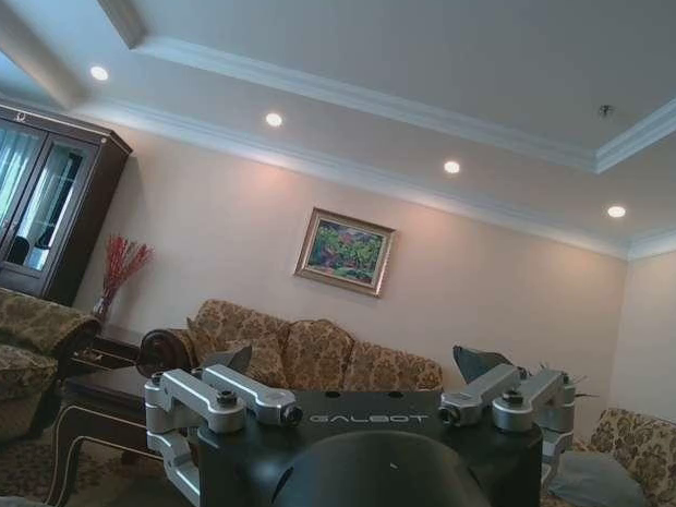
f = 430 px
[INFO] depth at the spot at 299,291: 3.68 m
[INFO] depth at the spot at 81,134: 3.39 m
[INFO] shallower of the spot at 514,216 and the spot at 75,218: The spot at 75,218
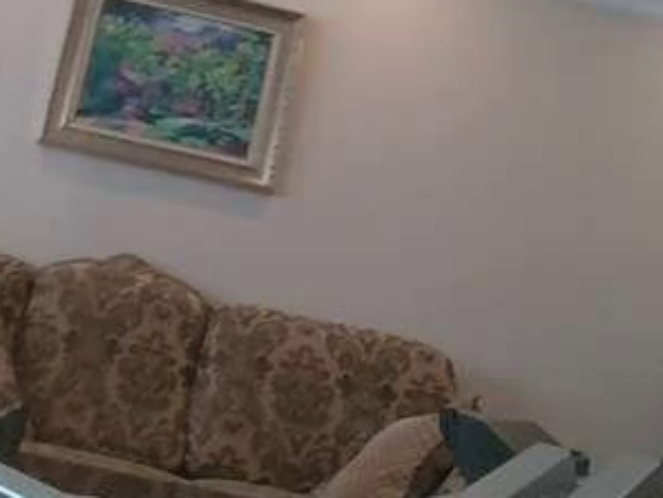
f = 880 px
[INFO] depth at the spot at 222,266: 2.77 m
[INFO] depth at the spot at 347,72: 2.97 m
